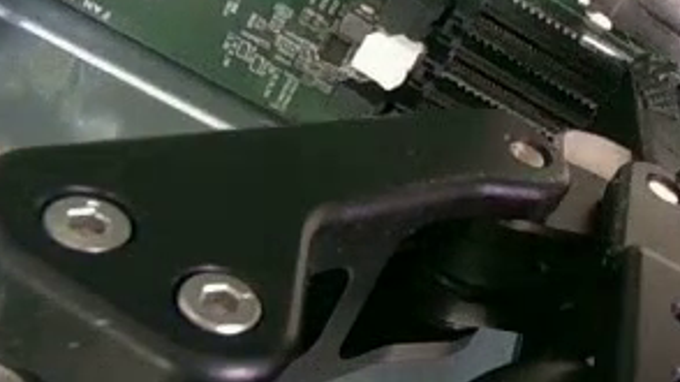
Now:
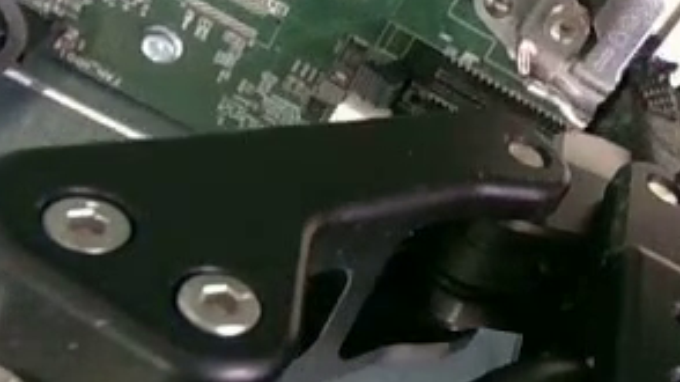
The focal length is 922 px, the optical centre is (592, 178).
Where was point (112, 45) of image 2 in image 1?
out of view
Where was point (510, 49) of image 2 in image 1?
out of view
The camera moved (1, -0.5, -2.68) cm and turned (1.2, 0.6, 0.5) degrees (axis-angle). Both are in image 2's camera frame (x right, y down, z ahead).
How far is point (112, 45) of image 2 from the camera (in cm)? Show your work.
Same point in image 1: out of view, so can't triangulate
Depth by eye ~ 18.5 cm
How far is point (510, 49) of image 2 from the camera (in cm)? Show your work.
Same point in image 1: out of view, so can't triangulate
Depth by eye ~ 17.9 cm
